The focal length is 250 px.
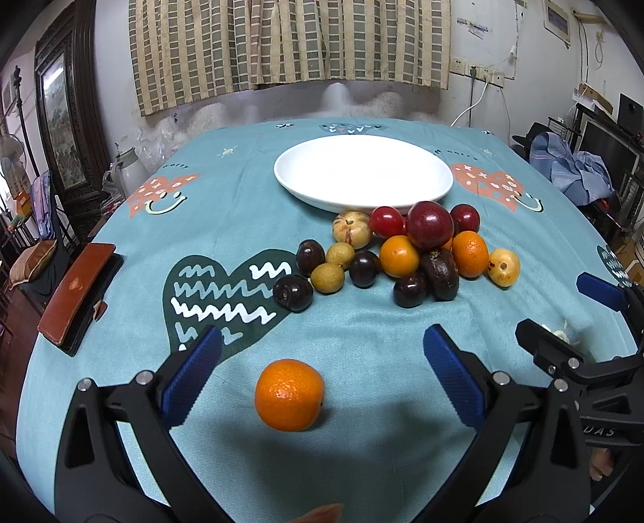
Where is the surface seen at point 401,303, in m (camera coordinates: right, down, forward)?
(0.065, 0.039, 0.191)

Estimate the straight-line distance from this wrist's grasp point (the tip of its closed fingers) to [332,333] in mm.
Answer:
55

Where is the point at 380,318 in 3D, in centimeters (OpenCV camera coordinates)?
(4.6, 5.0, 18.7)

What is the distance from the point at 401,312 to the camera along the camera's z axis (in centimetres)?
18.9

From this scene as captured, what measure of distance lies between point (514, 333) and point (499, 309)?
0.092 feet

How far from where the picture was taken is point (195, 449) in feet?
0.366

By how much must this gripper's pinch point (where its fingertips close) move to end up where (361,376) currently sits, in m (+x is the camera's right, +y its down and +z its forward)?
(0.027, 0.049, 0.024)

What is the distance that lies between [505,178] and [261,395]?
0.497 meters

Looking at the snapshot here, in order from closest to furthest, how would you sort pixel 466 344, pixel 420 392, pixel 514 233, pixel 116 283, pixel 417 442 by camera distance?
pixel 417 442, pixel 420 392, pixel 466 344, pixel 116 283, pixel 514 233

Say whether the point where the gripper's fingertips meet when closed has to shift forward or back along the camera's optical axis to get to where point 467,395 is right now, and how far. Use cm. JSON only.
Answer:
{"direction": "back", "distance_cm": 6.8}

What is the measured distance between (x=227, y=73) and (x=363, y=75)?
1.806 feet

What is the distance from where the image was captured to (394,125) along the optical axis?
1.788 feet

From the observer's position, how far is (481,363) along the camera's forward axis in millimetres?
70

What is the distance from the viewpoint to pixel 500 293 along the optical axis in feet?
0.628

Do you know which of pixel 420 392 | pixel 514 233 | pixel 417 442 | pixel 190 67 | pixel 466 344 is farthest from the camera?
pixel 190 67

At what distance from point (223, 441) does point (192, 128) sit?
1304 millimetres

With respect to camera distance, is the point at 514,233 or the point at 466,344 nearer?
the point at 466,344

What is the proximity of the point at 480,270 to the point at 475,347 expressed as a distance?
7.4 cm

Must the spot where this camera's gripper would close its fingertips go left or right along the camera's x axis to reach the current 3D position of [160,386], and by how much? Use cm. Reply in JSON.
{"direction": "left", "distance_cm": 5.3}

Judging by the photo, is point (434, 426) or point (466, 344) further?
point (466, 344)

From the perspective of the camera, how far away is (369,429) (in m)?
0.127

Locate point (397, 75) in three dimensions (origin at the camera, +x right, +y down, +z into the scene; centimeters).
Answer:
(29.6, -70.6, 75.1)

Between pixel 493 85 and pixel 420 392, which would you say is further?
pixel 493 85

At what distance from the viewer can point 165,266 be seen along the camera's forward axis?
0.756ft

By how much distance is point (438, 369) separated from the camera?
0.291ft

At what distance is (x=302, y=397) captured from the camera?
11.5 centimetres

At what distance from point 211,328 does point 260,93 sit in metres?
1.145
